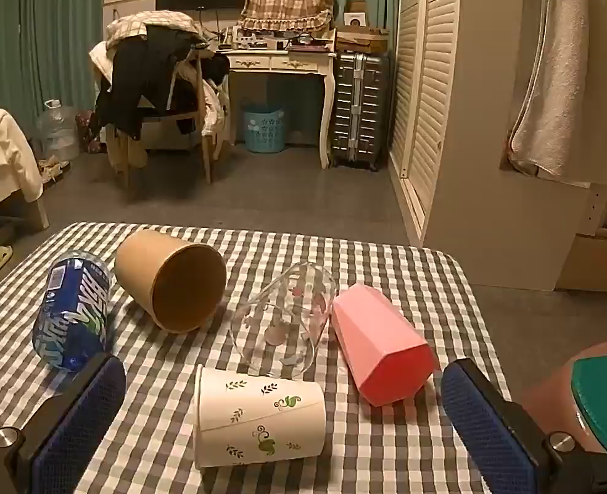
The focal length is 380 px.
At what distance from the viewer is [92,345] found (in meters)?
0.277

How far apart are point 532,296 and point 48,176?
105.07 inches

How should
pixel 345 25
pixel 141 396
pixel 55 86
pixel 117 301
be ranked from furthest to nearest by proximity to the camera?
pixel 55 86 → pixel 345 25 → pixel 117 301 → pixel 141 396

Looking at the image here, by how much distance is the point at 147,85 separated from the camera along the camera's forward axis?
1.421 m

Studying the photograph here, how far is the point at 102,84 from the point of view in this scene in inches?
62.16

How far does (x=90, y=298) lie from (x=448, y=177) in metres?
1.095

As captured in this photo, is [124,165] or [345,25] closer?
[124,165]

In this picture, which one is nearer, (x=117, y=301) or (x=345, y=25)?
(x=117, y=301)

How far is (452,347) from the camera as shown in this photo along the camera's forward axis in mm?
341

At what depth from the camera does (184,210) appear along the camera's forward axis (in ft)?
5.771

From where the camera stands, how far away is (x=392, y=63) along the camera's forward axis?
2308mm

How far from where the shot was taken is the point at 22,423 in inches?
8.92

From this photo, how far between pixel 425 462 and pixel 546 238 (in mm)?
1263

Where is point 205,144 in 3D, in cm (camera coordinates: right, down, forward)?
(-50.8, -53.8, 189.5)

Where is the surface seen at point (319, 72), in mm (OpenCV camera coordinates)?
(104, -1016, 2061)

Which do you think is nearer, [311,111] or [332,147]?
[332,147]

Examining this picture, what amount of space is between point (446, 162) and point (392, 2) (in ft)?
5.639

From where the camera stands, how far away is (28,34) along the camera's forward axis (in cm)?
243.1

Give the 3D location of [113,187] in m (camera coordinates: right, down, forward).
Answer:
(-1.089, -0.344, 1.974)

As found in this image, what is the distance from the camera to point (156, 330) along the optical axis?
34.7 centimetres

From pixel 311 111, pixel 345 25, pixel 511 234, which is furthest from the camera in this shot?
pixel 311 111

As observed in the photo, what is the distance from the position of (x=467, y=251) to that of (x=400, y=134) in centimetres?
109.0

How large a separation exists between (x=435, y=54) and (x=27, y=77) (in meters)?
3.496
